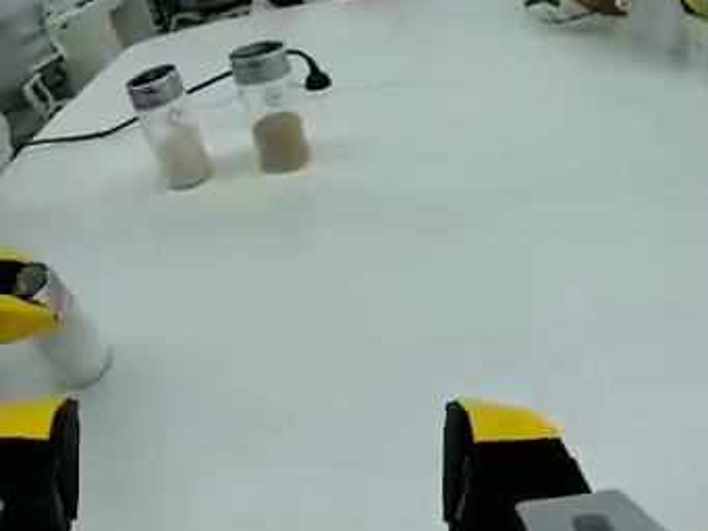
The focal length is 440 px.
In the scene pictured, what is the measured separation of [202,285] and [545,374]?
253mm

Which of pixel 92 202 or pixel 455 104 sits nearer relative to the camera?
pixel 92 202

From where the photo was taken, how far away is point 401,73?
56.3 cm

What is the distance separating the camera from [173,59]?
31.27 inches

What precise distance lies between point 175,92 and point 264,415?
0.984 feet

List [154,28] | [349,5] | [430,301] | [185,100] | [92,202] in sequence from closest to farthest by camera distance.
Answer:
[430,301] → [185,100] → [92,202] → [349,5] → [154,28]

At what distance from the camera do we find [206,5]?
12.527 ft

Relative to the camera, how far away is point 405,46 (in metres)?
0.646

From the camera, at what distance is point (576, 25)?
666mm

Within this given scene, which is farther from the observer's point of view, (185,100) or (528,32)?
(528,32)

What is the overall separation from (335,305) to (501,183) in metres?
0.189

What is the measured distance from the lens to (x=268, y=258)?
33.9 centimetres

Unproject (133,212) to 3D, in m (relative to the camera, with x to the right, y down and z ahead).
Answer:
(-0.225, -0.052, 0.406)

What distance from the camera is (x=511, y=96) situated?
48.6 centimetres

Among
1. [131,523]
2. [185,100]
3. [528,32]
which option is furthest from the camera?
[528,32]

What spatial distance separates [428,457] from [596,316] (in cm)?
14.6

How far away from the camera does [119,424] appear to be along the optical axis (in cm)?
24.0

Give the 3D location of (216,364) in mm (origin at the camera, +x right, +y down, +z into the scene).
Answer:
(-87, 66, 273)

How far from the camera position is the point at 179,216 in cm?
39.0

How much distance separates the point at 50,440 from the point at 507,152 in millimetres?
420

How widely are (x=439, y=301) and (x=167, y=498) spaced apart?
20.9 centimetres

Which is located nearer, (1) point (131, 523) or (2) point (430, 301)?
(1) point (131, 523)

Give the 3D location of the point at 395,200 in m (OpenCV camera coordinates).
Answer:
(0.036, -0.055, 0.373)
